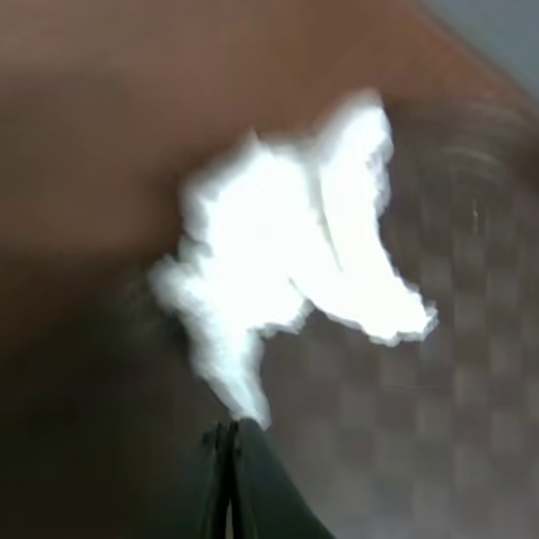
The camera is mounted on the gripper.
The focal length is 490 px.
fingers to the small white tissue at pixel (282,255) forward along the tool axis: 5.9 cm.
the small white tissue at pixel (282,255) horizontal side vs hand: Right.
